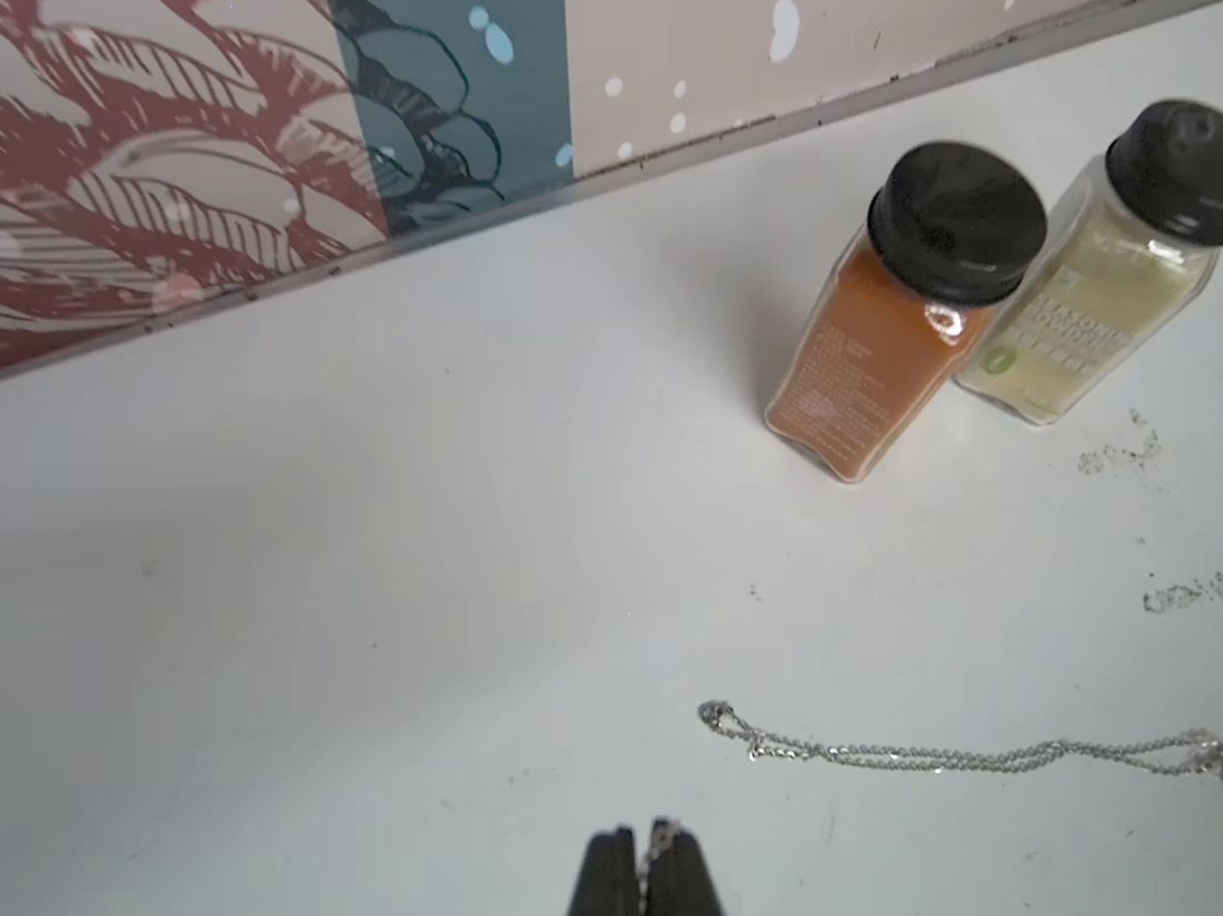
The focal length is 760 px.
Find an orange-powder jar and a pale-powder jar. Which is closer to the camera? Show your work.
Orange-powder jar: pixel (871, 351), depth ≈ 21.7 cm
Pale-powder jar: pixel (1080, 318), depth ≈ 24.7 cm
Comparison: 21.7 < 24.7
Closer to the camera: orange-powder jar
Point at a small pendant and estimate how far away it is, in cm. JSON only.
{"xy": [1002, 761], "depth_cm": 23.5}
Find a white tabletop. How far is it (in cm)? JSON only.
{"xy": [150, 713], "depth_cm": 21.4}
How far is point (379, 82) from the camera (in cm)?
27.8
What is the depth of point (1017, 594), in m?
0.26
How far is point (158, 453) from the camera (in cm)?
24.9
